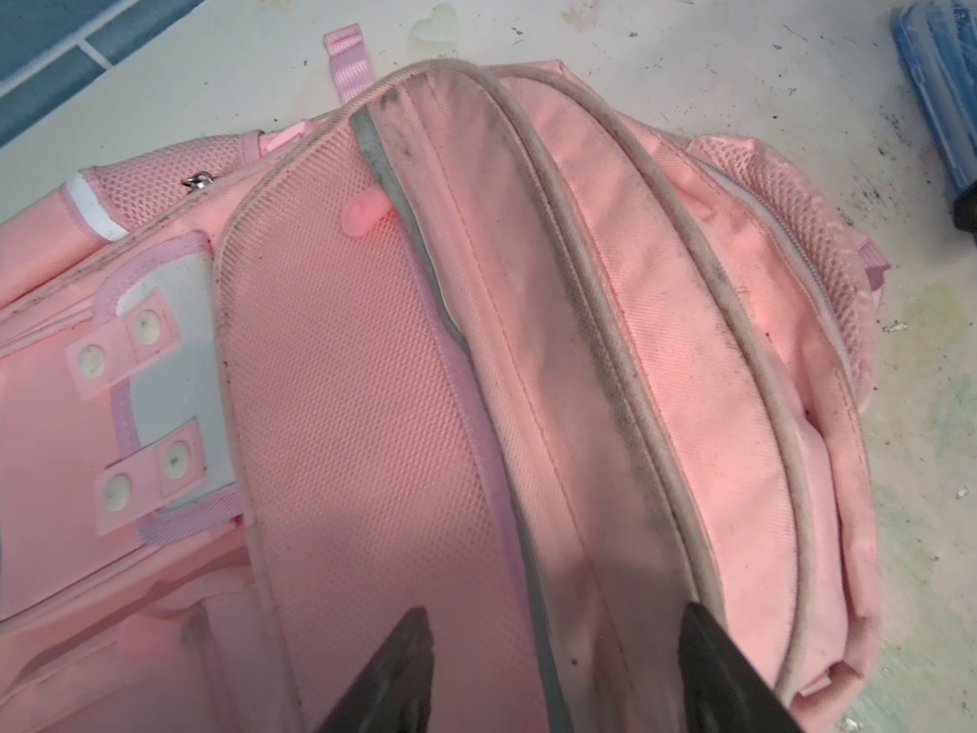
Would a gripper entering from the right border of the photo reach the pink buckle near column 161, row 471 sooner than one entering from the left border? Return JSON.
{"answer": "no"}
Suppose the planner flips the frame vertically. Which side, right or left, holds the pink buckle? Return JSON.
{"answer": "left"}
